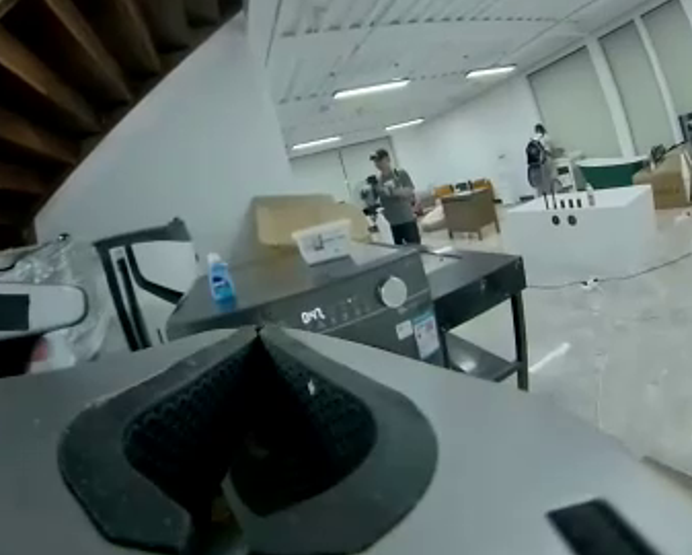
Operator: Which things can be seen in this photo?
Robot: Gripper, washing machine, blue bottle, white container, chair, table, people, staircase
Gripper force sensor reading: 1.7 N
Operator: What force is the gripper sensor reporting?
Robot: 1.7 N
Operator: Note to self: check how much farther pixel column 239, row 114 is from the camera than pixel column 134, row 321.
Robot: about 0.55 metres
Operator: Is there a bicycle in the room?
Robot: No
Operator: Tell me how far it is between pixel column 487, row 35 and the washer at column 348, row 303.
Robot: about 4.51 metres
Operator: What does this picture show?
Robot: A gripper's dark jaws face a grey front-loading-style appliance with a bottle and a white container on top, in a bright white room with people in the background.
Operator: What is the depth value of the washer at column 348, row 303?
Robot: about 0.69 metres
